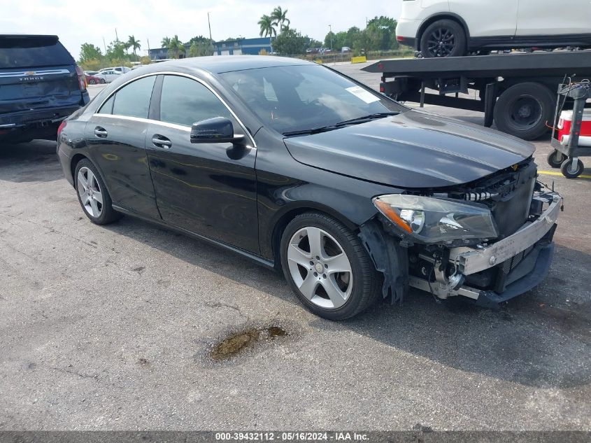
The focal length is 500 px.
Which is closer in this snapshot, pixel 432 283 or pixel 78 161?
pixel 432 283

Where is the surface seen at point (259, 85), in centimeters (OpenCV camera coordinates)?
(-28, -105, 388)

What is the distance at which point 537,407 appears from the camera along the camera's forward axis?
8.03 feet

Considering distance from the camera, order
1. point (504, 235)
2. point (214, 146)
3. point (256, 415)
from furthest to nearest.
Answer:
point (214, 146)
point (504, 235)
point (256, 415)

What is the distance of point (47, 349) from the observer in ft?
10.5

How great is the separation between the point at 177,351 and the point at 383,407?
4.28 ft

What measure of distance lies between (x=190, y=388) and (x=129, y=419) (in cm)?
34

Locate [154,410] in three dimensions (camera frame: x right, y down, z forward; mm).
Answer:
(-722, 970, 2580)

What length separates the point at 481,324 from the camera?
317 centimetres

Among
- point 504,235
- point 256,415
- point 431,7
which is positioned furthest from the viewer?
point 431,7

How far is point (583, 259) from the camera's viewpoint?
13.0ft

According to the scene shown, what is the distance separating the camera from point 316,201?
303 centimetres

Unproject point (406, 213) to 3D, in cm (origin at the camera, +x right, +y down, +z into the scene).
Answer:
(61, -4, 277)

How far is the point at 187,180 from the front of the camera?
3902 millimetres

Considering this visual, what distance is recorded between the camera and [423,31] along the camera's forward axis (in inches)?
367

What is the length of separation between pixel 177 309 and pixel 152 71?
218 centimetres

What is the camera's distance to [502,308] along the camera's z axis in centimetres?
334

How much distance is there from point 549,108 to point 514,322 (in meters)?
6.13

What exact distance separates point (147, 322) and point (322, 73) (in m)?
2.58

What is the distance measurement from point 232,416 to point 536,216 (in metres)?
2.37

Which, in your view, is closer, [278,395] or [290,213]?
[278,395]

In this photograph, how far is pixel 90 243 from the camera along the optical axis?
16.0ft

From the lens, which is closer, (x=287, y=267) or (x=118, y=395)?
(x=118, y=395)
